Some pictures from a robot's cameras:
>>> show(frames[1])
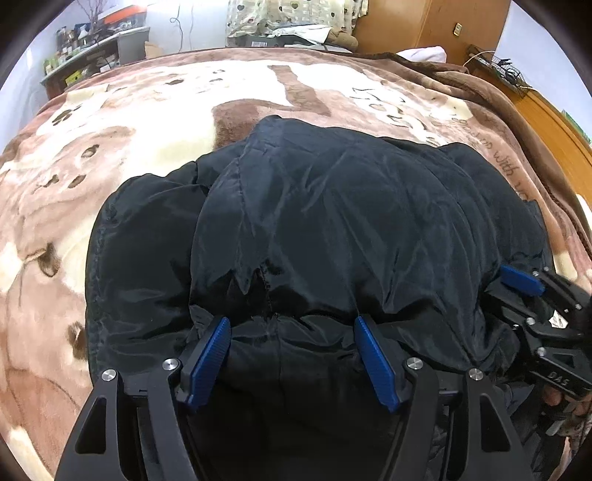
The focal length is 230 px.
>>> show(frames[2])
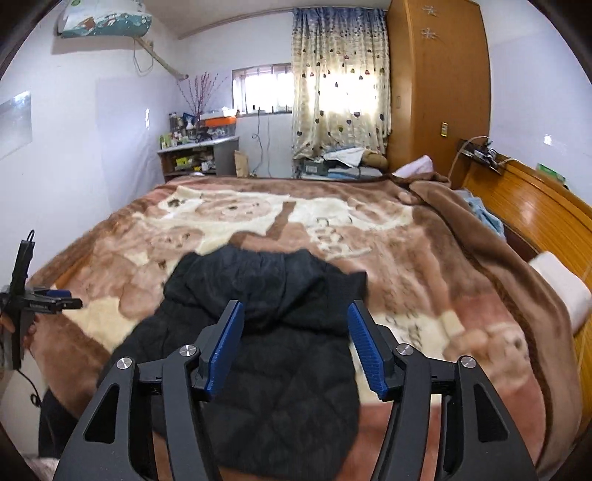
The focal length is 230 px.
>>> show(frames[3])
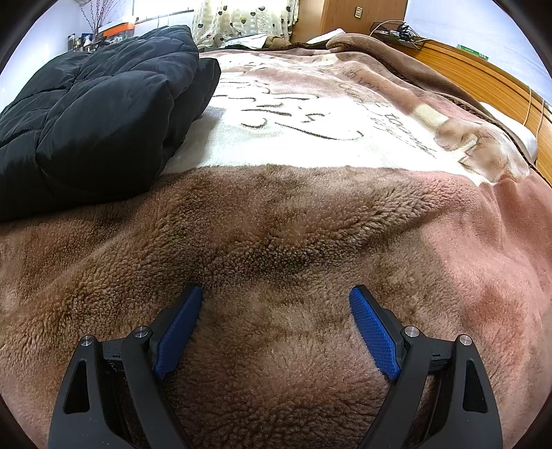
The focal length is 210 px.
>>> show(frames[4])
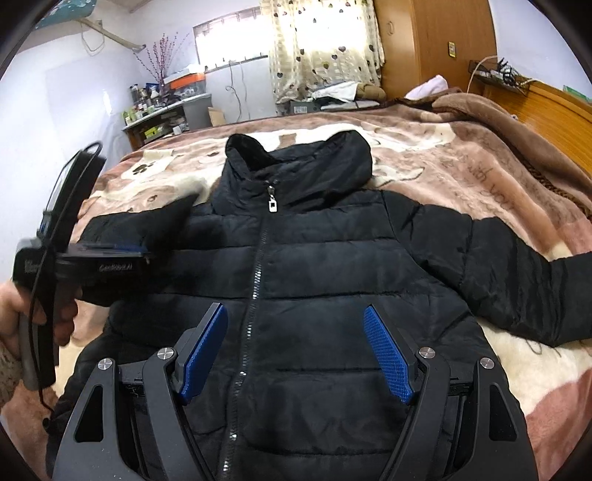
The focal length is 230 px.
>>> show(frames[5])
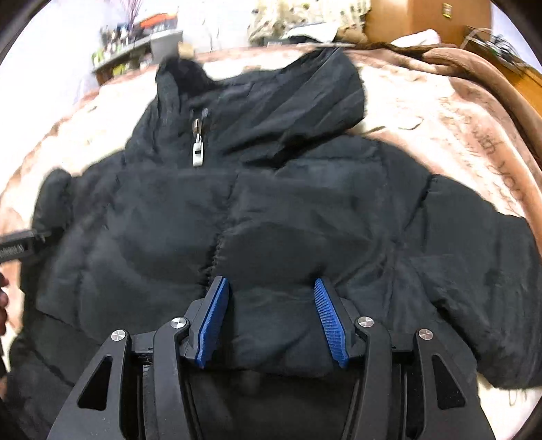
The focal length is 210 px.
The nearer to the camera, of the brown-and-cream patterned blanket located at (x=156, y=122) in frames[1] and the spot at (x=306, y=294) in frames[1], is the spot at (x=306, y=294) in frames[1].
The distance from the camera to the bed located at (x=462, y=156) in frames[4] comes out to 44.4 centimeters.
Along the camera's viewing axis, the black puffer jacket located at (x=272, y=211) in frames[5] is 12.9 centimeters out.
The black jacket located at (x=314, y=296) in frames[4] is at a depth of 23.5 centimeters.
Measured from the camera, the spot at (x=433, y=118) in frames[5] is 28.4 centimeters away.
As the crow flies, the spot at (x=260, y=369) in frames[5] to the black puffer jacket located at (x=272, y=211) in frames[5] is 8.8 centimeters.
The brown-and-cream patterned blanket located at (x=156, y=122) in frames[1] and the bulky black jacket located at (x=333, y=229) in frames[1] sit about 33.2 centimeters from each other.
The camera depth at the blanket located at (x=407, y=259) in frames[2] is 67.5 centimeters.
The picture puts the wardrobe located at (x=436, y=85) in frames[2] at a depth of 89.0 centimeters.
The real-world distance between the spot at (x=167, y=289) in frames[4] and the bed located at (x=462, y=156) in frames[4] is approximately 69.5 centimeters.
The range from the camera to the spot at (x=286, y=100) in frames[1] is 31.6 centimeters.
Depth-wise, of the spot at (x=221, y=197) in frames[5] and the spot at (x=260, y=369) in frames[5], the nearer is the spot at (x=260, y=369) in frames[5].
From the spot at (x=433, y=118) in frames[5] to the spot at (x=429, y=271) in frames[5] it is 35.9 centimeters.
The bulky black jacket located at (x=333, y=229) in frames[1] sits 10.6 centimeters from the camera.
